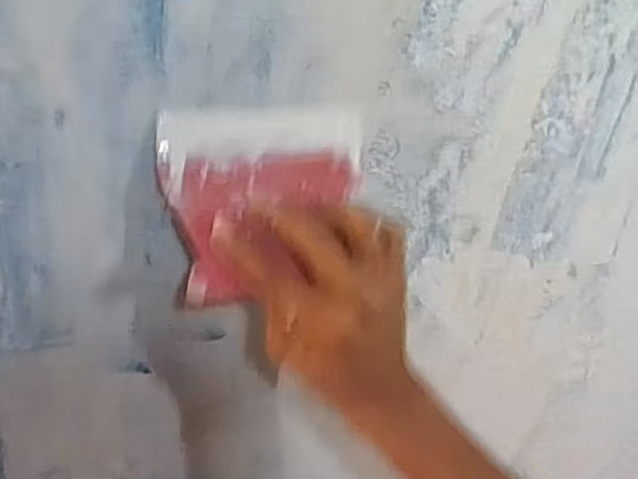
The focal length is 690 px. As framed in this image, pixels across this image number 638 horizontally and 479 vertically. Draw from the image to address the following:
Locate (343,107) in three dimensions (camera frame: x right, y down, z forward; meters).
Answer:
(0.015, -0.080, 0.420)

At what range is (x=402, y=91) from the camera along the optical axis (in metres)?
0.437

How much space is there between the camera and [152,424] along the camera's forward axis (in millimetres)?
489

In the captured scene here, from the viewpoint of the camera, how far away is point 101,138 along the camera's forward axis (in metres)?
0.386

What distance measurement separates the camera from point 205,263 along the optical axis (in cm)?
38.7

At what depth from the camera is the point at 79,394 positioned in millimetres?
458

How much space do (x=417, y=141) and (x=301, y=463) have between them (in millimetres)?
278

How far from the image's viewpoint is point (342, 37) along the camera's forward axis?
15.86 inches

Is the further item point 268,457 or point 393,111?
point 268,457

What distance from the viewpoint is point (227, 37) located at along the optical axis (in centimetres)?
38.2

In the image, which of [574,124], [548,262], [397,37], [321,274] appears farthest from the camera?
[548,262]

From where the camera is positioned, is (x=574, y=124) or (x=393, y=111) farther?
(x=574, y=124)

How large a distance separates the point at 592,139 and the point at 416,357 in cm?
20.4

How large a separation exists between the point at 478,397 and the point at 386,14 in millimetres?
325

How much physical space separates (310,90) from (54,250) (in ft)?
0.595

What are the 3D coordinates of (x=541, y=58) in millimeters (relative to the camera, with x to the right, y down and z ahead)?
(145, -119, 458)

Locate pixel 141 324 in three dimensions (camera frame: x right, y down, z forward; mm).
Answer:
(-117, 56, 447)

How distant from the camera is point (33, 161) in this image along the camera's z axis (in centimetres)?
37.9

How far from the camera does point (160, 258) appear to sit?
1.412 feet

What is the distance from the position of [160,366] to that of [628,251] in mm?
385

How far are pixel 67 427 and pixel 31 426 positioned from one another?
0.023 metres

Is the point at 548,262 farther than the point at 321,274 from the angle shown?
Yes

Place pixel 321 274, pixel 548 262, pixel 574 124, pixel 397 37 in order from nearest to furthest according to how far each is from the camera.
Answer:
pixel 321 274 < pixel 397 37 < pixel 574 124 < pixel 548 262
